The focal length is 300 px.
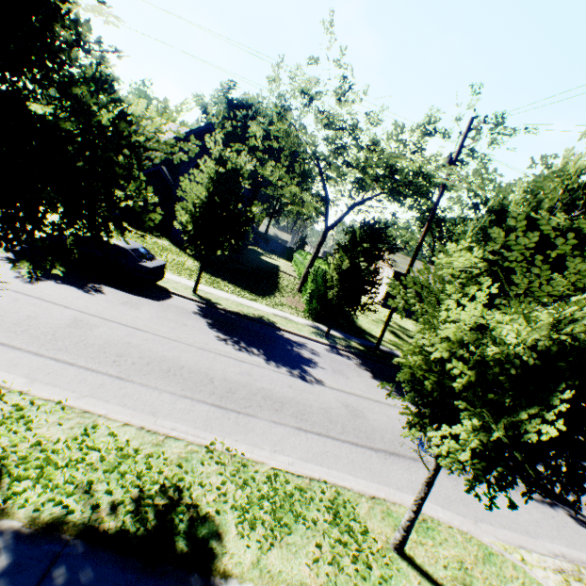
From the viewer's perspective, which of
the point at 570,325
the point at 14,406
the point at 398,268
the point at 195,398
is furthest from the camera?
the point at 398,268

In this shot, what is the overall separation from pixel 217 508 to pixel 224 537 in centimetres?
38

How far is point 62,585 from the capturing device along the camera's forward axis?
294cm

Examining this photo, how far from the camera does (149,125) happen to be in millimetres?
4040

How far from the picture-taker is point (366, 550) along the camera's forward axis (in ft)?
14.6

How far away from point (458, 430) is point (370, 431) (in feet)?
16.8

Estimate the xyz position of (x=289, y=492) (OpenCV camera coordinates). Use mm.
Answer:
(-56, 3316, 5030)

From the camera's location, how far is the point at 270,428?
6.72 m

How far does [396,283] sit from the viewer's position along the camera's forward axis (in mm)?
4918

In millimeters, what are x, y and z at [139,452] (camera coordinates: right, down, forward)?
(-2389, 2490, 4689)

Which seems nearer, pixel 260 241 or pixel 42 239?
pixel 42 239

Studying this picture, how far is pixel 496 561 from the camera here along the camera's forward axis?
17.0 ft

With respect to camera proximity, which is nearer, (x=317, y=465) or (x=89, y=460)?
(x=89, y=460)

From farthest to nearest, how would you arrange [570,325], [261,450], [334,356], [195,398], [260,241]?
[260,241] → [334,356] → [195,398] → [261,450] → [570,325]

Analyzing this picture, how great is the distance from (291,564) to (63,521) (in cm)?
281

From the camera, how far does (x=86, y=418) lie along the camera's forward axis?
16.4 feet

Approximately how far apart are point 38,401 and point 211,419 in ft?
9.76

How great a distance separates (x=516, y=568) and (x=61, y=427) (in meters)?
7.87

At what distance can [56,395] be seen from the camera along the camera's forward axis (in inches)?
214

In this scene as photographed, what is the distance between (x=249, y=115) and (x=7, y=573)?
7240 centimetres

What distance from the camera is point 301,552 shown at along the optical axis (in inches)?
162

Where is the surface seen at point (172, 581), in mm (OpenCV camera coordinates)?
(-1312, 3151, 3289)

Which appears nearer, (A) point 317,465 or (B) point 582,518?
(A) point 317,465
